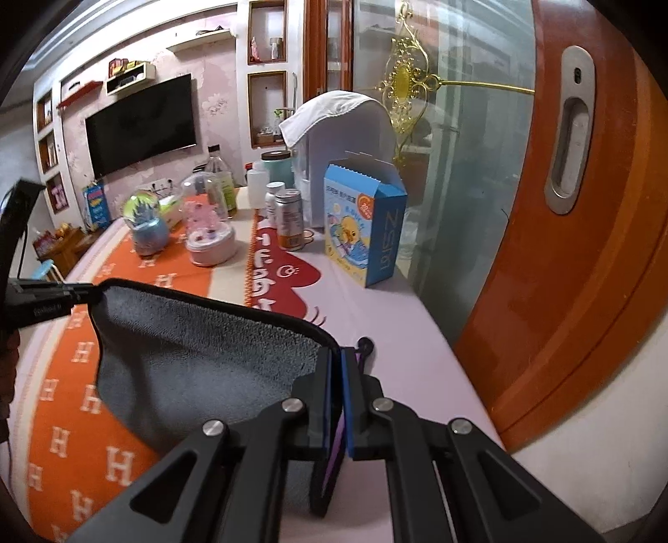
What's the camera's distance to the point at x=121, y=238?
~57.5 centimeters
Distance of the point at x=462, y=135 from the lens?
~35.8 centimeters
Tell me the distance between the camera and the point at x=160, y=146.
~148.2 centimeters
depth of the point at x=343, y=257
~43.1 centimeters
